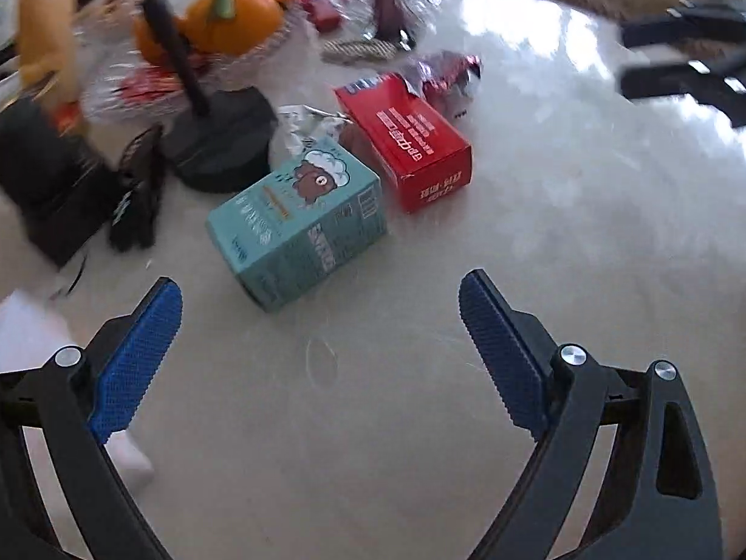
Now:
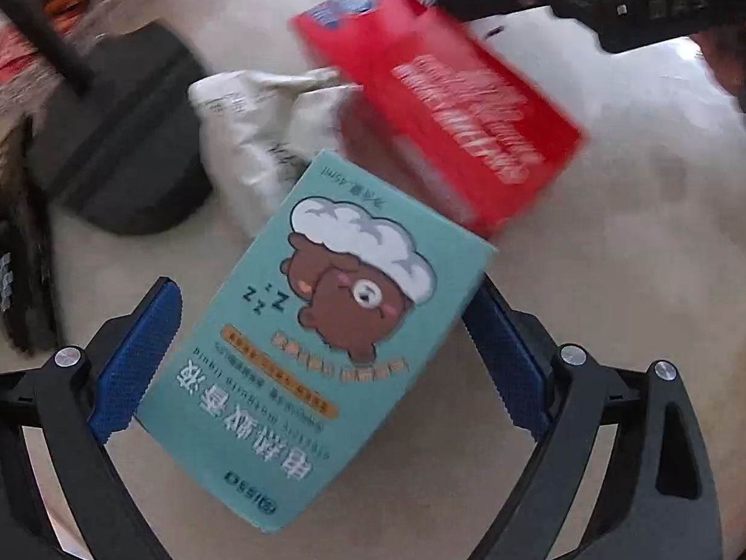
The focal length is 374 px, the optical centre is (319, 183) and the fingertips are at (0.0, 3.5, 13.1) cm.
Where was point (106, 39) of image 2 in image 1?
[218, 91]
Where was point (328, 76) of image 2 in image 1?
[344, 116]
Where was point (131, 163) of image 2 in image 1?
[225, 151]
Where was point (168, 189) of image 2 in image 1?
[244, 163]
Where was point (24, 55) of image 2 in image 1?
[159, 90]
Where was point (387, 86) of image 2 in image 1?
[372, 120]
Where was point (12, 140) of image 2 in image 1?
[146, 136]
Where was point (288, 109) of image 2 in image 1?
[317, 123]
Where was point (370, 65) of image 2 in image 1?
[366, 110]
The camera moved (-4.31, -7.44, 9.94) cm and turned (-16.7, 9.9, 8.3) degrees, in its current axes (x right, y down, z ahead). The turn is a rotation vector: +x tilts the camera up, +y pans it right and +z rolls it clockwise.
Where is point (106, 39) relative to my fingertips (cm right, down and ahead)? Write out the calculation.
Same point in image 1: (218, 91)
Lens distortion: too large to triangulate
Depth by eye ~ 16.8 cm
Right of the camera ~ -11.5 cm
Down from the camera ~ -7.8 cm
From the fingertips = (right, down, depth) - fingertips = (-11.5, -7.8, 16.8) - (0.0, 3.5, 13.1) = (-11.5, -11.3, 3.7) cm
Between the fingers? no
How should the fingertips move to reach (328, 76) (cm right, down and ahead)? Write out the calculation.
Same point in image 1: (344, 116)
Lens distortion: small
Corrected for the turn = (344, 116) rotated by (16.7, -9.9, -8.3) degrees = (259, -5)
Disparity in y = -5 - 76 = -81 px
Pixels from centre = -5 - 183 = -188 px
Depth = (focal length * move down - pixels from centre * move ahead) / disparity = (374 * (-7.44) - (-188) * 9.94) / (-81) = (-2782.56 - (-1868.72)) / (-81) = -913.84 / (-81) = 11.3 cm
Right of the camera = (x - centre x) * depth / focal length = (328 - 319) * 11.3 / 374 = 0.3 cm
Down from the camera = (y - centre y) * depth / focal length = (76 - 183) * 11.3 / 374 = -3.2 cm
From the fingertips = (right, down, depth) - fingertips = (0.3, -3.2, 11.3) - (0.0, 3.5, 13.1) = (0.3, -6.7, -1.8) cm
Between the fingers? no
